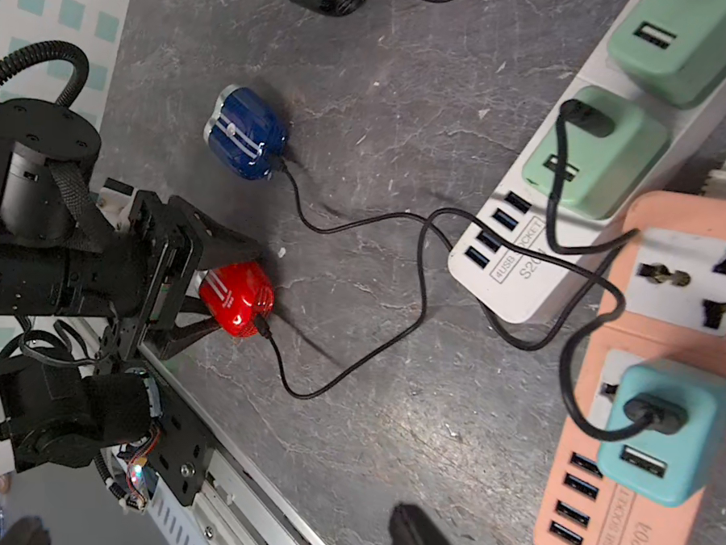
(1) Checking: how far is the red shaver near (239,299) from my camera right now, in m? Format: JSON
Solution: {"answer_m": 0.404}
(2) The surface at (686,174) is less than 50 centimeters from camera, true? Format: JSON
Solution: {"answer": true}
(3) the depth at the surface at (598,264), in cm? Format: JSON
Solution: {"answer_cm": 27.6}
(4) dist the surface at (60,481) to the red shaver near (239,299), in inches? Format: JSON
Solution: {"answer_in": 16.6}
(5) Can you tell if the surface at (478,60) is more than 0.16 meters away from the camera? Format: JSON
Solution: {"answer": true}
